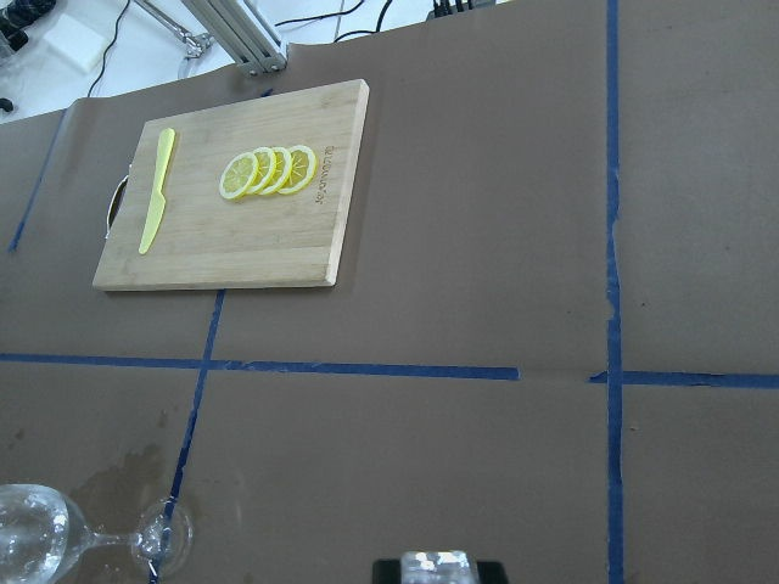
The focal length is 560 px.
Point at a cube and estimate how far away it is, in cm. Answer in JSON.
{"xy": [433, 562], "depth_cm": 14.9}
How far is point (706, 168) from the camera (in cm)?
45.0
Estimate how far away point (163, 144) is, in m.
0.708
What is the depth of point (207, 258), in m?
0.615
